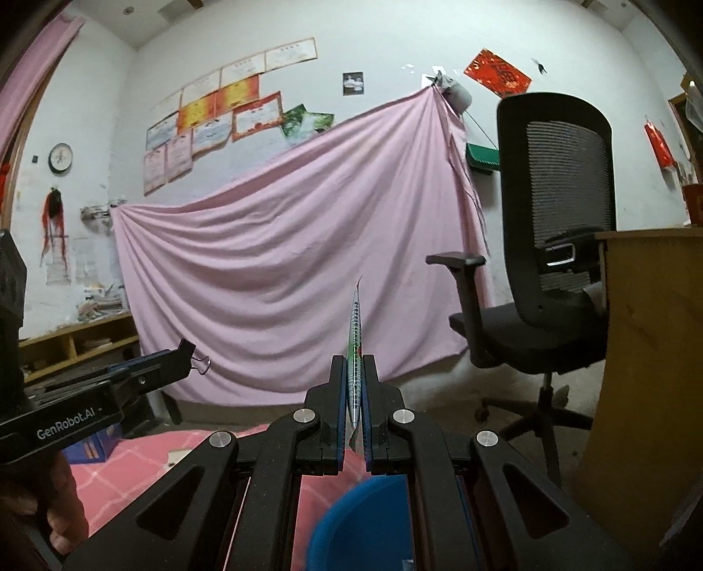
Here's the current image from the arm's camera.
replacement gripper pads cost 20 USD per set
[request] How far from the camera would you say the clip at x=187, y=352 is?
[reply] 5.5 inches
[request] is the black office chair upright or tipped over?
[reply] Upright
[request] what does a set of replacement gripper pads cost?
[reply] A set of replacement gripper pads costs 20 USD.
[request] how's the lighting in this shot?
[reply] dim indoor light
[request] In this photo, does point x=474, y=392 lie less than 20 inches from the point the shot was taken from?
[reply] no
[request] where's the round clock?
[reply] on the left wall
